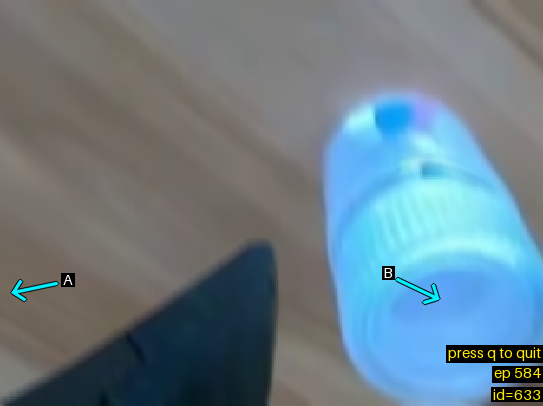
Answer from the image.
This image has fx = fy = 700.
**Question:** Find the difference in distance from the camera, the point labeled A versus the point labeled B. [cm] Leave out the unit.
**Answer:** 7.2

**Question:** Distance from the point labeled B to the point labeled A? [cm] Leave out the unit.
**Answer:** 11.1

